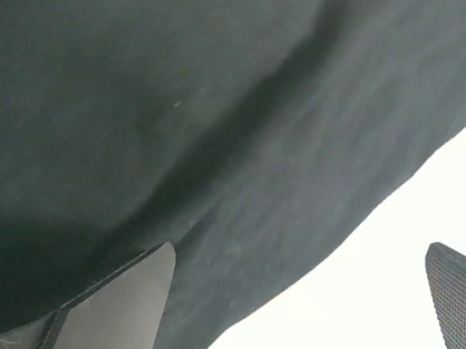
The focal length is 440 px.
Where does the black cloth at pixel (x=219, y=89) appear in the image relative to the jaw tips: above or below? above
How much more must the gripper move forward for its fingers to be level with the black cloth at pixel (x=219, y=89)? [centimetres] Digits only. 3.0
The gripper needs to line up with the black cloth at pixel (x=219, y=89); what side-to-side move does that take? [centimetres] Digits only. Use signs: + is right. -2.3
